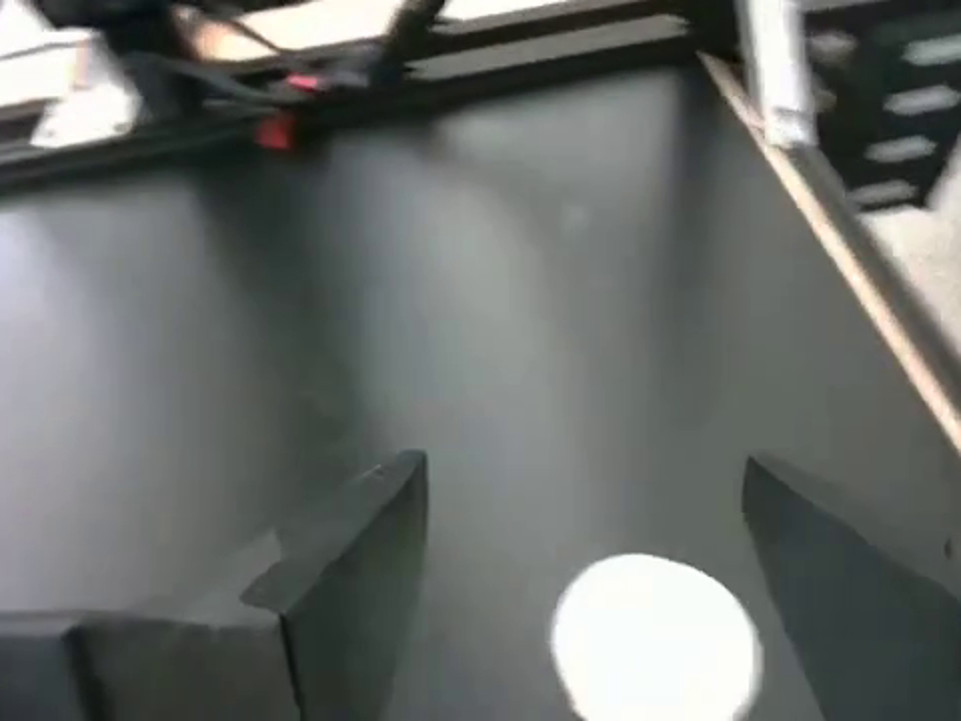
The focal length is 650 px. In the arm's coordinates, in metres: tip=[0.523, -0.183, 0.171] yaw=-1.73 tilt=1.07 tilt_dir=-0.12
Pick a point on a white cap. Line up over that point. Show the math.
White cap: at (655, 643)
Spot straight below the gripper: (591, 637)
Offset right in the image ≈ 0.017 m
Offset up in the image ≈ -0.002 m
Image right, in the arm's axes = (cos(yaw), sin(yaw)) = (cos(-1.73), sin(-1.73)) = (-0.159, -0.987)
Image up, in the arm's axes = (-sin(yaw), cos(yaw)) = (0.987, -0.159)
Move = offset right · image right + offset up · image up = 0.017 · (-0.159, -0.987) + (-0.002) · (0.987, -0.159) = (-0.005, -0.016) m
New position = tip + move = (0.523, -0.183) + (-0.005, -0.016) = (0.518, -0.199) m
Distance to move = √((-0.005)² + (-0.016)²) = 0.017 m
Lined up to begin with (within 0.02 m)? 0.017 < 0.02, so yes
